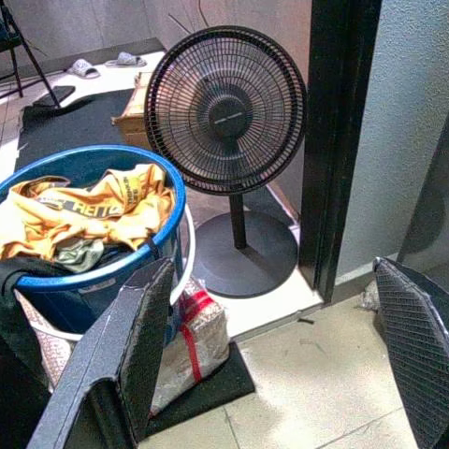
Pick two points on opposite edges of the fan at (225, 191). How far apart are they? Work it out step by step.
Physical size ≈ 61.3 cm
Opposite edges: (225, 26), (225, 296)
Apparent size = 296 − 26 = 270 px
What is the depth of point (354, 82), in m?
0.592
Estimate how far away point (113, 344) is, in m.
0.074
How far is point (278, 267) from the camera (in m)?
1.010
